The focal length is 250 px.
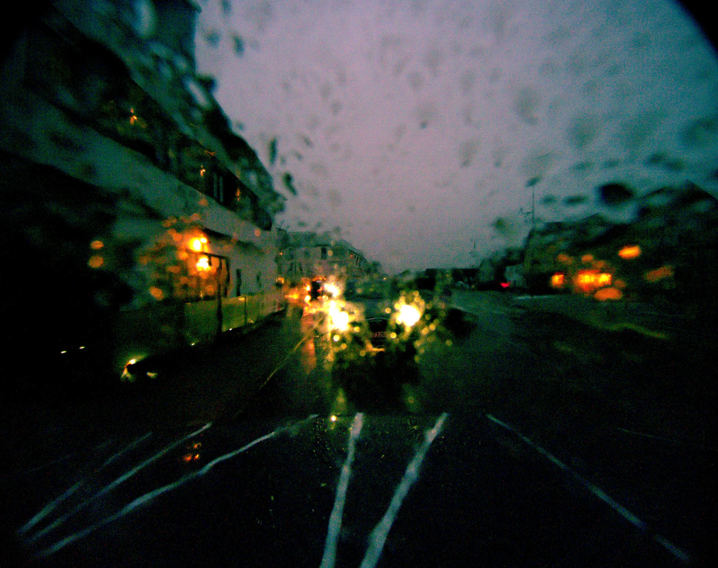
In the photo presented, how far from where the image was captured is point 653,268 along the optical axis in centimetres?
2806

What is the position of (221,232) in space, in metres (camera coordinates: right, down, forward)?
(-5.64, -2.20, 10.25)

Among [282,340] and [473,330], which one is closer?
[282,340]

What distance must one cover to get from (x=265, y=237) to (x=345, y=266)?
124ft

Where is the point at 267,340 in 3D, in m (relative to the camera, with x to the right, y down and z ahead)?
(-2.65, 1.55, 7.21)

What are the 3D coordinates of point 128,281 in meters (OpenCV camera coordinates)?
(-5.44, -0.14, 5.93)

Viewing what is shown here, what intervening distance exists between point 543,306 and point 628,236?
26151mm

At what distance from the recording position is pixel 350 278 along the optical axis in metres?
61.7

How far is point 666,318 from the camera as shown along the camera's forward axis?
8676 mm

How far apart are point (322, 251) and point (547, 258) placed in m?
41.8

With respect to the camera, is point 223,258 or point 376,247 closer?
point 376,247

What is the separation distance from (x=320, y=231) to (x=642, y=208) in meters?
49.0

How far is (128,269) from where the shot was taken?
5990mm

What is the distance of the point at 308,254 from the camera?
180ft

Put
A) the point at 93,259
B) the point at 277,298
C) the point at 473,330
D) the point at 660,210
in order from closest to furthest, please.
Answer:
the point at 93,259
the point at 473,330
the point at 277,298
the point at 660,210

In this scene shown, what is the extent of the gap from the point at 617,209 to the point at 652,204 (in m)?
7.50

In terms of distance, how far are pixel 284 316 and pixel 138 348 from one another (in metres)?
7.53

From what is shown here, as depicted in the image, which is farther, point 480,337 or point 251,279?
point 251,279

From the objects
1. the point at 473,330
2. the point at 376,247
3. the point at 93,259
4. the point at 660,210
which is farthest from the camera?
the point at 660,210

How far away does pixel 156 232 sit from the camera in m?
6.84

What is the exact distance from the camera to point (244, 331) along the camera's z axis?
7.14 meters

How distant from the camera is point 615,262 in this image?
28.8m

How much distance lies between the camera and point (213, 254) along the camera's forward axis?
31.7 feet
